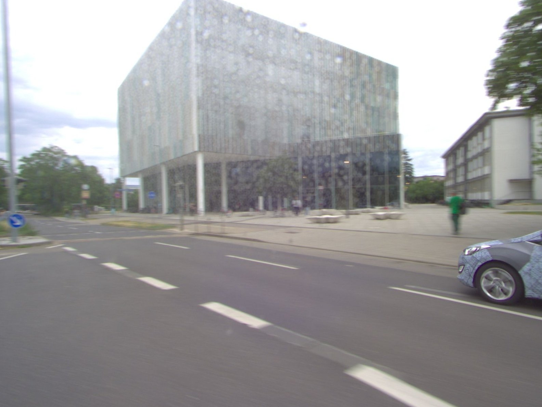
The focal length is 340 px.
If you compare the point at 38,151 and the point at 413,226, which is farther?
the point at 38,151

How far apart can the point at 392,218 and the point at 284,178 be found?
36.8 ft

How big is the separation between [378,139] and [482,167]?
1449 cm

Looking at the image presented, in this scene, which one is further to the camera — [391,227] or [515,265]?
[391,227]

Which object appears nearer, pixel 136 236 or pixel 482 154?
pixel 136 236

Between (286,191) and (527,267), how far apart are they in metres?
26.8

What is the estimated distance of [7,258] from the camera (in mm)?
11063

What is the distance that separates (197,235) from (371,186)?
33.6m

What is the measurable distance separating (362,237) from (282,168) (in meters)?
17.6

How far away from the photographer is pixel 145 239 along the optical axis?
17321 millimetres

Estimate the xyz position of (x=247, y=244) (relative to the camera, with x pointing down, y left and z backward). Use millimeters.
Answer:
(1679, 1011, -14218)

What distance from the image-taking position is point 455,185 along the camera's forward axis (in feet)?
220

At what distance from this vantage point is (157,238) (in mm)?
18073

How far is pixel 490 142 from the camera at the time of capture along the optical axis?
4109cm

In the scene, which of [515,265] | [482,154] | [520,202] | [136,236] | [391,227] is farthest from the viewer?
[482,154]

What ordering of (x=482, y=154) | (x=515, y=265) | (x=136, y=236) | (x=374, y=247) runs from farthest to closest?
(x=482, y=154), (x=136, y=236), (x=374, y=247), (x=515, y=265)

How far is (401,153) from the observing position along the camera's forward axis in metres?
46.7

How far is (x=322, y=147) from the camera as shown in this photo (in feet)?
164

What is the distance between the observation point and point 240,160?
2123 inches

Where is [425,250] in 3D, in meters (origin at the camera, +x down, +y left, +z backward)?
(1.46, -5.01, -10.76)

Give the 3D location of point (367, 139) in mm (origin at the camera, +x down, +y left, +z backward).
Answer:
(-8729, -13713, -47716)

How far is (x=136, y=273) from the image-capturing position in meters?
8.02

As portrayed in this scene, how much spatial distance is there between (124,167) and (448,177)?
2917 inches
